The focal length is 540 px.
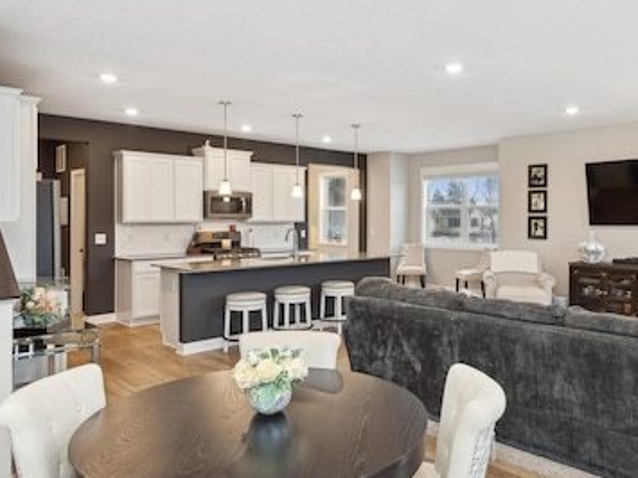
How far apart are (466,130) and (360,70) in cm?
323

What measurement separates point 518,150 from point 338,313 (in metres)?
3.59

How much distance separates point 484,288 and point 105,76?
5.28 meters

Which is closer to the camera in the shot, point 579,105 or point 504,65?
point 504,65

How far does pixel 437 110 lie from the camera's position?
591 centimetres

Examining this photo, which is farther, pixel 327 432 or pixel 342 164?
pixel 342 164

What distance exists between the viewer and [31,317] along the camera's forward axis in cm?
370

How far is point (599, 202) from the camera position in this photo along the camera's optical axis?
22.0 feet

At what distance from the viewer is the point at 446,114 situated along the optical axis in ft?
20.0

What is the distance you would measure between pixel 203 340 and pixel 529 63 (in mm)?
4127

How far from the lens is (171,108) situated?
6.26 meters

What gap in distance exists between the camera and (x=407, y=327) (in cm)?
368

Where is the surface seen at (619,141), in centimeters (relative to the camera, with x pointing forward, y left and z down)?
(654, -385, -125)

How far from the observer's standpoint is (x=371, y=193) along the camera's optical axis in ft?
32.2

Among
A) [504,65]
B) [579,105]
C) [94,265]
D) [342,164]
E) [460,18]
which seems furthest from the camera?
[342,164]

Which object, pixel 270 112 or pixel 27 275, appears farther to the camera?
pixel 270 112

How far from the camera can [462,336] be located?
3346mm

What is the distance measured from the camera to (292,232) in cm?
888

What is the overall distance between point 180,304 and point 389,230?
4.78 m

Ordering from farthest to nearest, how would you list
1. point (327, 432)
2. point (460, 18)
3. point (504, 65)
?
point (504, 65) > point (460, 18) > point (327, 432)

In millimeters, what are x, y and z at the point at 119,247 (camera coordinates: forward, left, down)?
(7352, 2530, 99)

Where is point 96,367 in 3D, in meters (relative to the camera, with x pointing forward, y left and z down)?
(2.30, 0.88, 0.51)

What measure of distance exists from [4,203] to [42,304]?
0.74m
